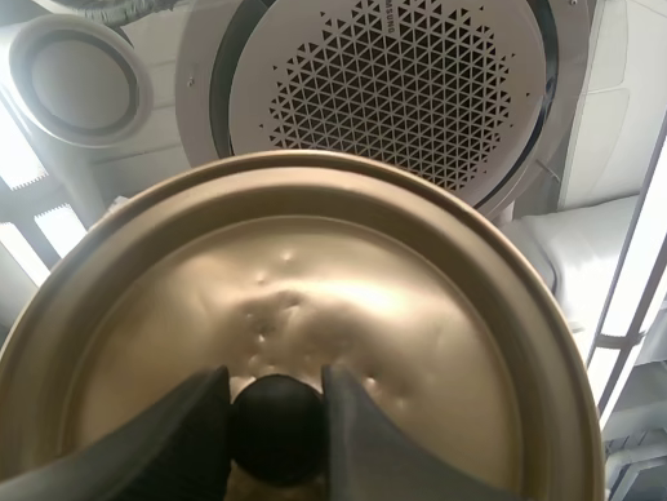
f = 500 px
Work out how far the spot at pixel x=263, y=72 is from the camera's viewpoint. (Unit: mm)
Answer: Approximately 1033 millimetres.
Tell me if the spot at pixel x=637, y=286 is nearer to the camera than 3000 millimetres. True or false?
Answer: true
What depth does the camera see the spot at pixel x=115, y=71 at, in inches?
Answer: I'd say 43.2 inches.
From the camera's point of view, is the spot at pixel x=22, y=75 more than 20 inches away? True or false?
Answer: true
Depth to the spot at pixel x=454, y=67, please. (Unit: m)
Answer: Somewhere near 1.080 metres.
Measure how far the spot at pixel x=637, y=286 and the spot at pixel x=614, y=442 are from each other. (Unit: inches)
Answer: Straight line: 75.6 inches.
